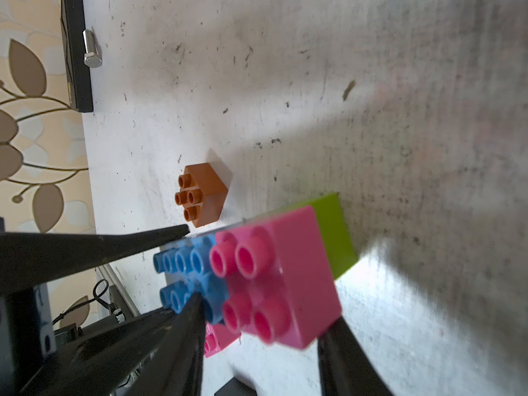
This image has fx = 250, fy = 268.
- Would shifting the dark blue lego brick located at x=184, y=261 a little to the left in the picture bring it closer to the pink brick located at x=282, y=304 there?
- No.
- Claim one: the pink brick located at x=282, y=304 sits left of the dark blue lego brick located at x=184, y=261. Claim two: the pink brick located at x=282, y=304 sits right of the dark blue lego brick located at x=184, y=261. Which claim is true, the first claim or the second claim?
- The second claim.
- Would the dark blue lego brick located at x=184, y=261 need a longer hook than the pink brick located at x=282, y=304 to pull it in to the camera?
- Yes.
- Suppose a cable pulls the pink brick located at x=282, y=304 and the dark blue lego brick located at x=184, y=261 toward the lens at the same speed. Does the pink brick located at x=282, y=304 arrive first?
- Yes.
